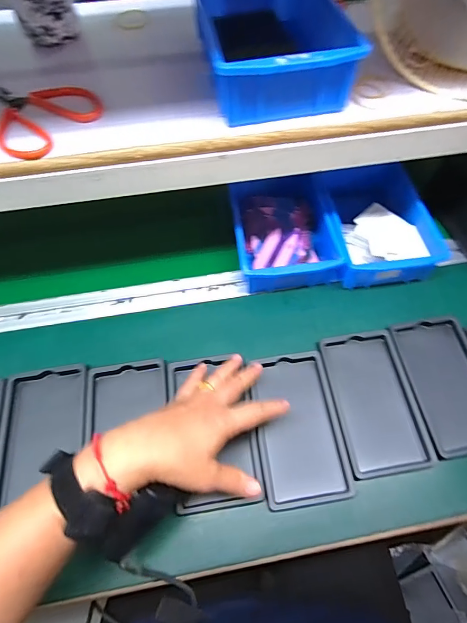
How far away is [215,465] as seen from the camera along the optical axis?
34.5 cm

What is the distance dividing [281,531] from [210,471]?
12.9 centimetres

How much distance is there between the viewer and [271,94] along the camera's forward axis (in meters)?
0.322

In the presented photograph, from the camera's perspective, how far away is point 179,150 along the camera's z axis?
13.73 inches

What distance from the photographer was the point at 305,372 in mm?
474

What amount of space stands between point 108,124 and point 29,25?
17.3 centimetres

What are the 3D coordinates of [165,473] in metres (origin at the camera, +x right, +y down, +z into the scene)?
(-0.053, 0.128, 0.319)

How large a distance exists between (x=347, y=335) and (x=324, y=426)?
11.5 cm

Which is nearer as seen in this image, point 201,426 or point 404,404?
point 201,426

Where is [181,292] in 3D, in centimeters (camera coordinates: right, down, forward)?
(-7.1, -2.8, 53.8)

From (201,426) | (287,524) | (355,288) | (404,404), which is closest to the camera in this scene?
(201,426)

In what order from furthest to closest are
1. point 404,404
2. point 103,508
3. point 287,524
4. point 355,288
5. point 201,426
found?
point 355,288, point 404,404, point 287,524, point 201,426, point 103,508

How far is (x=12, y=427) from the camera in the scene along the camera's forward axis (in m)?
0.452

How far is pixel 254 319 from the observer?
1.724 feet

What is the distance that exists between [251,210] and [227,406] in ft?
1.048

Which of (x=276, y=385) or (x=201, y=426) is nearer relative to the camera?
(x=201, y=426)

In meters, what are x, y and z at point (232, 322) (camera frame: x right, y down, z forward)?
(0.000, 0.013, 0.526)

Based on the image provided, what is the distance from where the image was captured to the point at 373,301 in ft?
1.727

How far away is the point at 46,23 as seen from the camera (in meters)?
0.394

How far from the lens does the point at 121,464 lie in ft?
1.008

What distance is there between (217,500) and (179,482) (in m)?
0.108

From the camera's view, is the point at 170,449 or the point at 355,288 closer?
the point at 170,449

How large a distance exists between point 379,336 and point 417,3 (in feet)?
1.165
